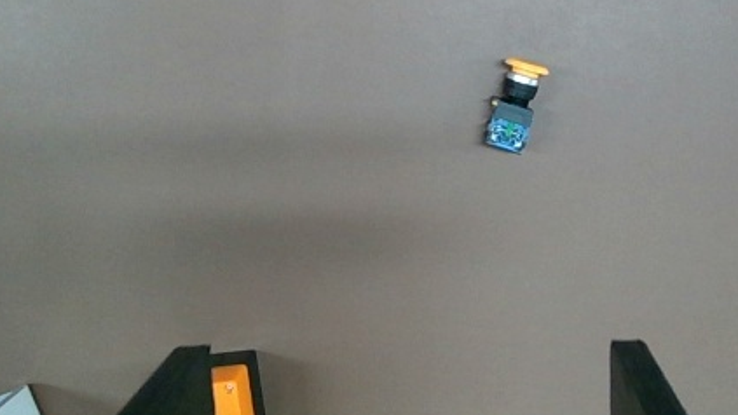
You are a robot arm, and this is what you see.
Operator: What left/right and up/down correction puts the orange-capped button at (510, 114) dead ahead of the jaws?
Robot: Right by 61 mm; up by 8 mm.
Operator: How far in front of the end effector tip, along its axis, is the orange-capped button at (510, 114)?
Robot: ~413 mm.
